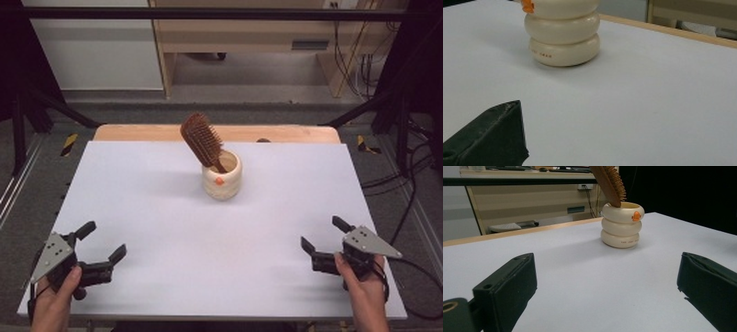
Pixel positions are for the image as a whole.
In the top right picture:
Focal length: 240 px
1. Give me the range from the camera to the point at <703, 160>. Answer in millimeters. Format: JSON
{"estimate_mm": 188}
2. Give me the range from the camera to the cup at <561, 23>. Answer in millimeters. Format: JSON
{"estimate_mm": 303}
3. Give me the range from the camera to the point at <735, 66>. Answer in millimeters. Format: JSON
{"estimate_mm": 320}
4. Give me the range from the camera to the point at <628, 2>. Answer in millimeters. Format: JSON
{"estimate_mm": 1565}
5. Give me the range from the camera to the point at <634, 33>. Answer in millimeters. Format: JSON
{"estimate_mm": 439}
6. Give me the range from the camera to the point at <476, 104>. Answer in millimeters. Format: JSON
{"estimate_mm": 273}
